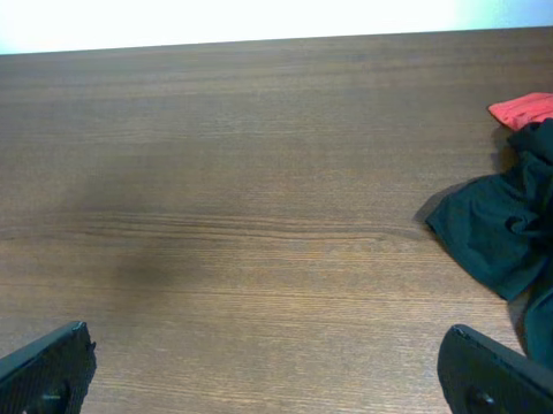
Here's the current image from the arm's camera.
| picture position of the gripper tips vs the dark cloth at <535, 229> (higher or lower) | lower |
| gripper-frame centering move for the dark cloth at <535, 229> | right by 29.6 cm, down by 12.3 cm |
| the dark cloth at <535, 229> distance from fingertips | 43.5 cm |
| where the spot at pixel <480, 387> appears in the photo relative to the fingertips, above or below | below |
